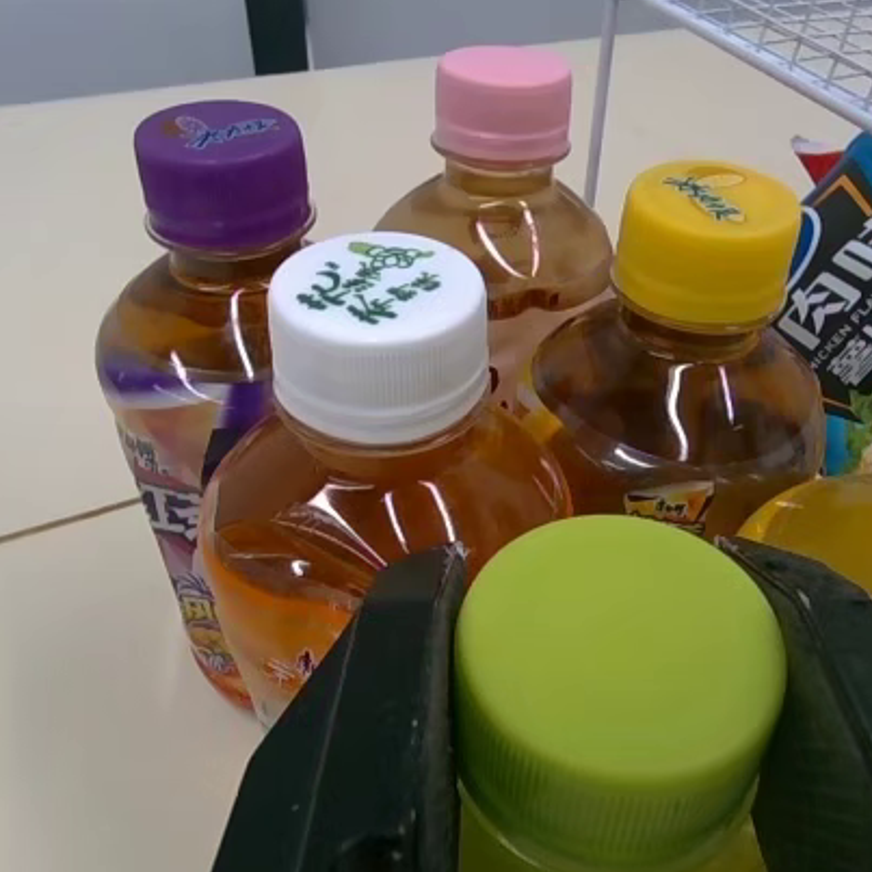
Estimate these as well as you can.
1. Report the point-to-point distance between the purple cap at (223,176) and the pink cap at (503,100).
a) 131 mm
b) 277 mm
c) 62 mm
c) 62 mm
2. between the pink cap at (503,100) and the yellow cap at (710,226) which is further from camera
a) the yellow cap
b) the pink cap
b) the pink cap
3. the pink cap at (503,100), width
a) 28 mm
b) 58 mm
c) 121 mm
a) 28 mm
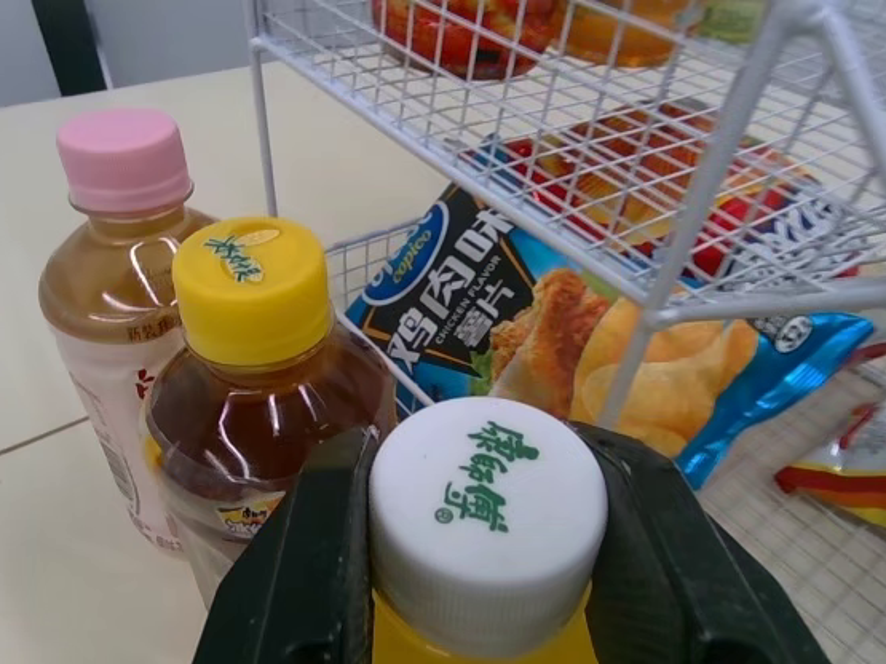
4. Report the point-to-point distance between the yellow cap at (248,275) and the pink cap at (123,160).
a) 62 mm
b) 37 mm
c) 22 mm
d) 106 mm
a) 62 mm
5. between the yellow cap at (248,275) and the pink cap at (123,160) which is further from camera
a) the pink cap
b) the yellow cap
a) the pink cap
